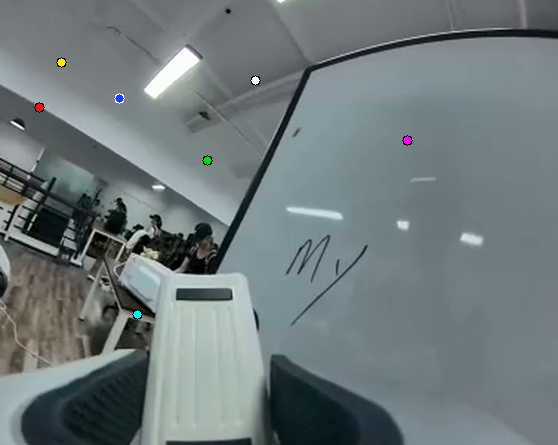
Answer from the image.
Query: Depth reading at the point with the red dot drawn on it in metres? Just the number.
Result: 2.24
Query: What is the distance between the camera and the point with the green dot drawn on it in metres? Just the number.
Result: 4.54
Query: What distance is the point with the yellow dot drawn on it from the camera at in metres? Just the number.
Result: 2.15
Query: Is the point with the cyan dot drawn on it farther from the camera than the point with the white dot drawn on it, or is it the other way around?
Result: point with the white dot drawn on it
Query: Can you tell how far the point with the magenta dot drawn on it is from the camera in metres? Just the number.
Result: 0.28
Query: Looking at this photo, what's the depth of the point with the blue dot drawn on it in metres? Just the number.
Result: 3.01
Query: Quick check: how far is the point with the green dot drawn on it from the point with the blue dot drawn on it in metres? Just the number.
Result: 2.14
